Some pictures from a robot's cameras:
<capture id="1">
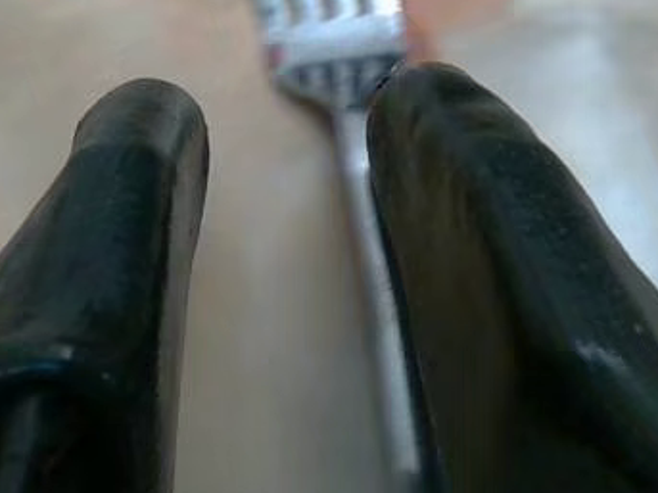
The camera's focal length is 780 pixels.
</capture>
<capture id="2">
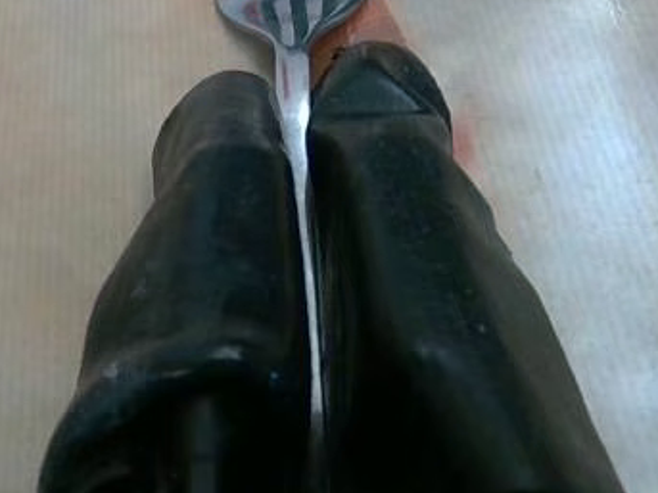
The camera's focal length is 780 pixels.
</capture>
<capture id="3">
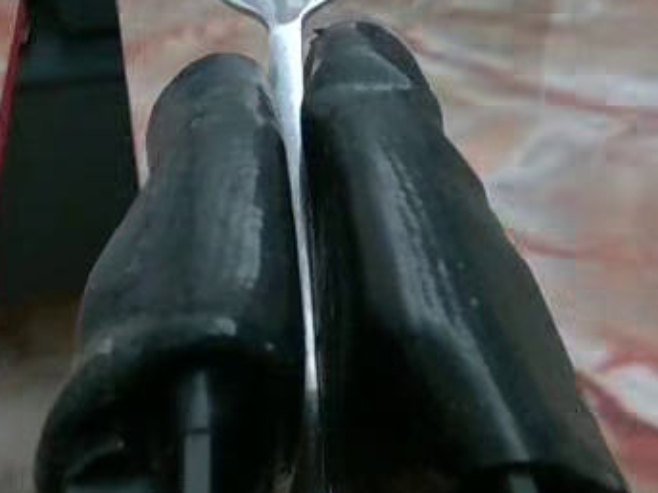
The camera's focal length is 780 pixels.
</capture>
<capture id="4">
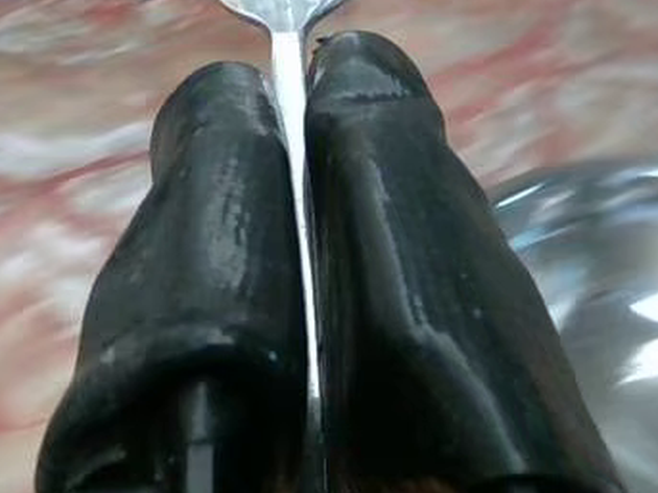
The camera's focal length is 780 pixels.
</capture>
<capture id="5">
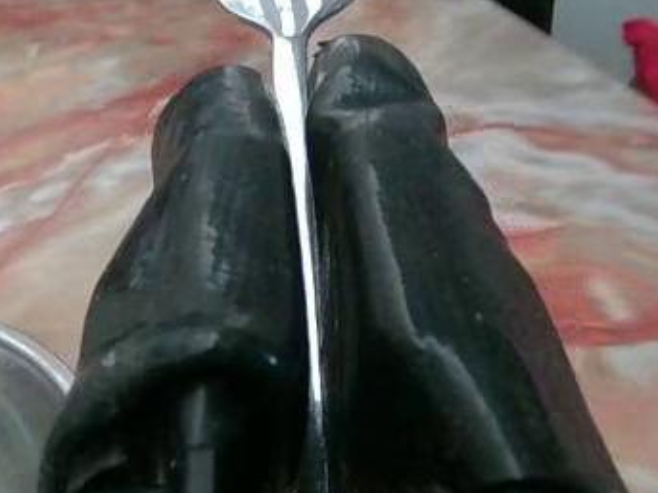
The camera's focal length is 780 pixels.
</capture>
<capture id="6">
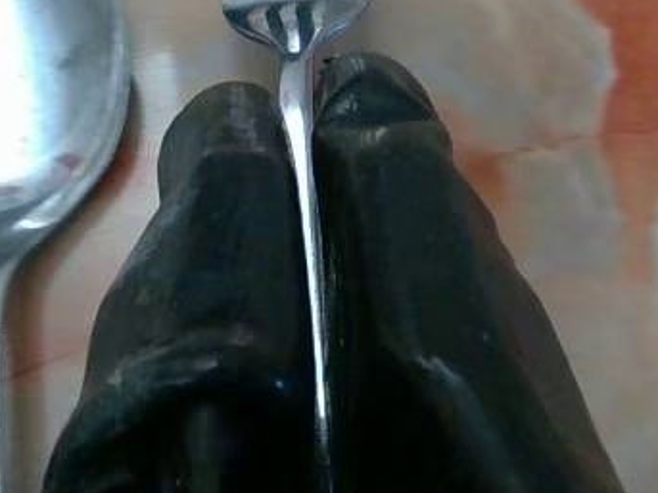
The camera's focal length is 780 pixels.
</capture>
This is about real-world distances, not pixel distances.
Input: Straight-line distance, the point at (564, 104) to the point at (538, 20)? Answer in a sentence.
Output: The point at (538, 20) lies at a distance from the point at (564, 104) of about 2.0cm.
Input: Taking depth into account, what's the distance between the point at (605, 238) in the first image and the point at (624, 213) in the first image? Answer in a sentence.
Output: The vector from the point at (605, 238) in the first image to the point at (624, 213) in the first image has a length of 4.9cm.
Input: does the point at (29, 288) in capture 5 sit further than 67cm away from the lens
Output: No
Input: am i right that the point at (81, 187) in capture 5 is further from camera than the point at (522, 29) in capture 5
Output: No
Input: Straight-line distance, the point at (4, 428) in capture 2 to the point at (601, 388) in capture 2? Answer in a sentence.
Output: Going straight from the point at (4, 428) in capture 2 to the point at (601, 388) in capture 2 covers 6.6cm.
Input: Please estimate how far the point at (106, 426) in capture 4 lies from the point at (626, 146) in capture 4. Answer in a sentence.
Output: Taking depth into account, the point at (106, 426) in capture 4 and the point at (626, 146) in capture 4 are 39.9cm apart.
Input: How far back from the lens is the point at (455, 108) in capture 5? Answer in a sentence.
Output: From where the picture was taken, the point at (455, 108) in capture 5 is about 44.0cm away.
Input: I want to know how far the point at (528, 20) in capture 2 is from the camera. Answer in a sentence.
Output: Along the camera's viewing axis, the point at (528, 20) in capture 2 is 10.8cm out.
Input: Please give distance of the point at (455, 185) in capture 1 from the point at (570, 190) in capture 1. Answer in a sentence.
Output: The vector from the point at (455, 185) in capture 1 to the point at (570, 190) in capture 1 has a length of 1.1cm.
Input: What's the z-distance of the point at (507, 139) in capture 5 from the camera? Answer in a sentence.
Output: Along the camera's viewing axis, the point at (507, 139) in capture 5 is 40.8cm out.
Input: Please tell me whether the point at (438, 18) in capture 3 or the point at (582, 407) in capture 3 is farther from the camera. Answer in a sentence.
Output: Out of the point at (438, 18) in capture 3 and the point at (582, 407) in capture 3, the one further from the camera is the point at (438, 18) in capture 3.
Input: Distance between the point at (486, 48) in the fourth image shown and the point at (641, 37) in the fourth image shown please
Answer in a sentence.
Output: Measured point to point, the point at (486, 48) in the fourth image shown and the point at (641, 37) in the fourth image shown are 11.5cm apart.
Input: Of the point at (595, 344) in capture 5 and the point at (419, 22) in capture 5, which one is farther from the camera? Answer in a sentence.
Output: Comparing the point at (595, 344) in capture 5 and the point at (419, 22) in capture 5, the more distant object is the point at (419, 22) in capture 5.
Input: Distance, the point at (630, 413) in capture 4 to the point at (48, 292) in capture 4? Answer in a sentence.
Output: The actual distance between the point at (630, 413) in capture 4 and the point at (48, 292) in capture 4 is close to 22.3cm.
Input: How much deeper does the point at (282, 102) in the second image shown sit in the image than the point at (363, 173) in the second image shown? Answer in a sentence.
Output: Relative to the camera, the point at (282, 102) in the second image shown is deeper than the point at (363, 173) in the second image shown by 2.8cm.
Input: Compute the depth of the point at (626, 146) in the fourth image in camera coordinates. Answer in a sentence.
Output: From where the picture was taken, the point at (626, 146) in the fourth image is about 42.4cm away.
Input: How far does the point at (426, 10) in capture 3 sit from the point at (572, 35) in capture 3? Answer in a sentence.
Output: The point at (572, 35) in capture 3 and the point at (426, 10) in capture 3 sit about 11.8cm from each other.
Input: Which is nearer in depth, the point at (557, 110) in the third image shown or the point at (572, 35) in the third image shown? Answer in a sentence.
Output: Comparing the point at (557, 110) in the third image shown with the point at (572, 35) in the third image shown, the nearer to the camera is the point at (557, 110) in the third image shown.
